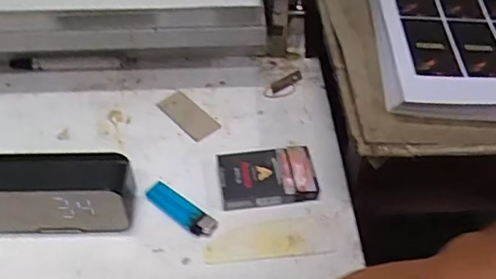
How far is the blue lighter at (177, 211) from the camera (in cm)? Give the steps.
Edge pixels: (149, 188), (212, 233)
Real span ≈ 7.8 cm
Span in the image = √((212 − 149)² + (233 − 188)²) = 77 px
Focal length ≈ 530 px
Depth = focal length × real span ÷ span in the image = 530 × 7.8 ÷ 77 = 53.7 cm
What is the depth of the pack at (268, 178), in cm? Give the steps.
Edge pixels: (219, 182), (315, 171)
Real span ≈ 10.0 cm
Span in the image = √((315 − 219)² + (182 − 171)²) = 97 px
Depth = focal length × real span ÷ span in the image = 530 × 10.0 ÷ 97 = 54.6 cm
